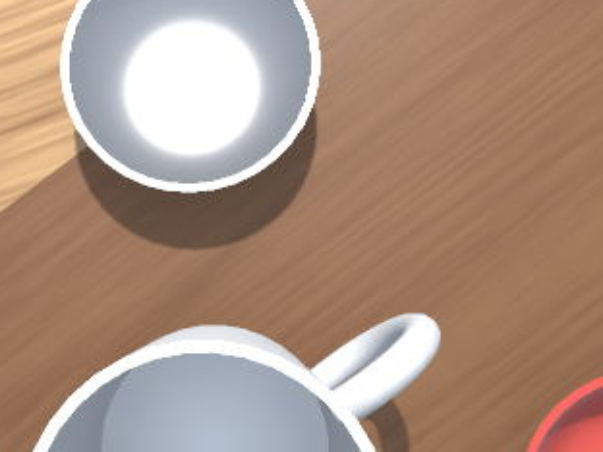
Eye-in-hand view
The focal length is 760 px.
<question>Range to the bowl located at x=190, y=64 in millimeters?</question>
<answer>Measured from the camera, the bowl located at x=190, y=64 is 287 millimetres away.</answer>
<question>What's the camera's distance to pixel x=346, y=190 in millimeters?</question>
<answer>The depth of pixel x=346, y=190 is 291 millimetres.</answer>
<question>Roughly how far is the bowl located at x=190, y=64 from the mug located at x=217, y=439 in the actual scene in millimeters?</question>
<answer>distance from the bowl located at x=190, y=64 to the mug located at x=217, y=439 is roughly 140 millimetres</answer>
